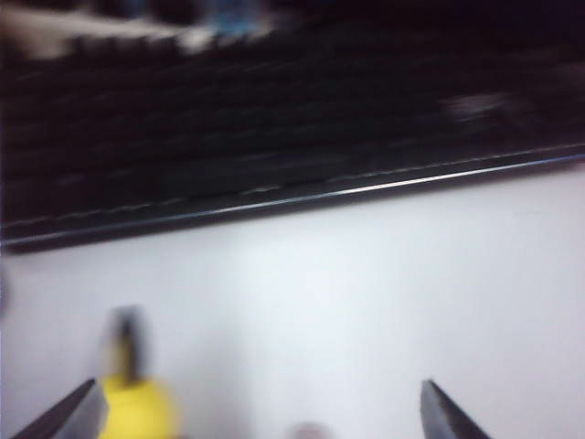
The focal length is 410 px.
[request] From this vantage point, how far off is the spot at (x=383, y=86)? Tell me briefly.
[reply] Roughly 28.8 centimeters.
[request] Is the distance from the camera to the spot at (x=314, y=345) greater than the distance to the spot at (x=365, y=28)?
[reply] no
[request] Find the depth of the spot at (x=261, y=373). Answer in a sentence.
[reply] It's about 19.2 centimeters away.
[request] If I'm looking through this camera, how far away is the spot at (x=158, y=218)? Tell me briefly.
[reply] About 21.2 centimeters from the camera.
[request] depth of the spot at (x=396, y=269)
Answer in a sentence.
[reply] I'd estimate 24.4 centimeters.
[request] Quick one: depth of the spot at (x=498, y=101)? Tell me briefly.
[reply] Approximately 30.7 centimeters.
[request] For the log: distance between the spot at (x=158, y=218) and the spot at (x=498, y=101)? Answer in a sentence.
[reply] It's about 25.3 centimeters.
